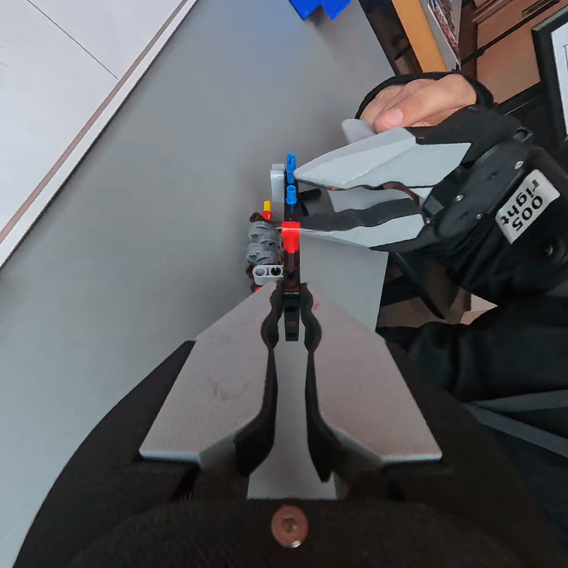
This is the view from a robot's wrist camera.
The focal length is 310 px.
depth of pixel (567, 563)
Depth: 22.0 cm.
Pixel (37, 180) and the open instruction booklet at (28, 67): distance?
Straight line: 5.6 cm.
distance the grey table at (165, 185) and pixel (225, 200)
Just about 4.3 cm.
Is the grey table at (165, 185) less than 8 cm out from the lens? Return a boolean.
false
Between pixel (143, 232) and pixel (371, 418), which is nearer the lens?
The closer one is pixel (371, 418).
Say which is nearer to the lens: pixel (225, 200) or the open instruction booklet at (28, 67).
The open instruction booklet at (28, 67).
